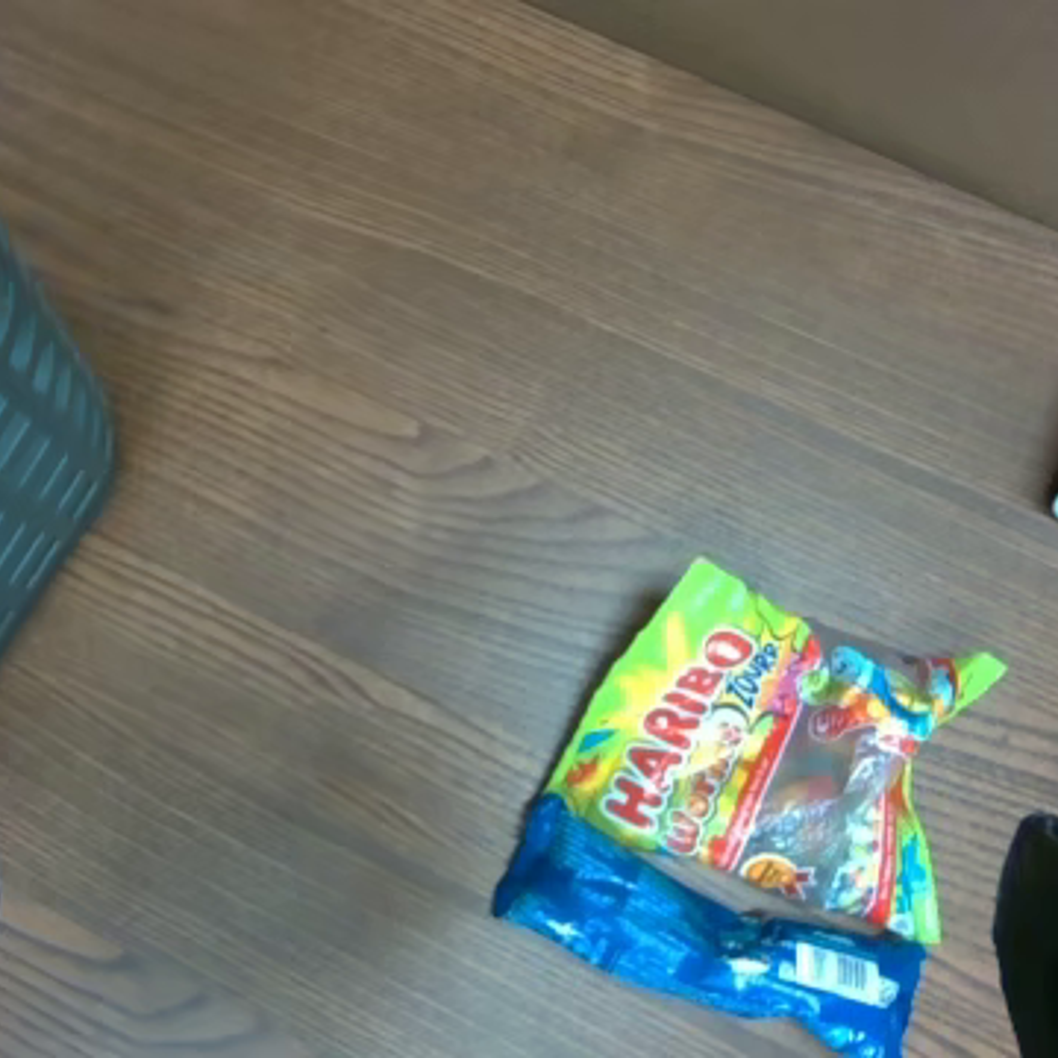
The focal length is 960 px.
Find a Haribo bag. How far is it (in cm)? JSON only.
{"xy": [756, 724], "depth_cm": 43.8}
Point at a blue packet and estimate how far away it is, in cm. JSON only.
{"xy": [762, 968], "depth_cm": 40.0}
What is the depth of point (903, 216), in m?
0.520
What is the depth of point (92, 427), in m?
0.399
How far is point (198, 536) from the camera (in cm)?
47.3
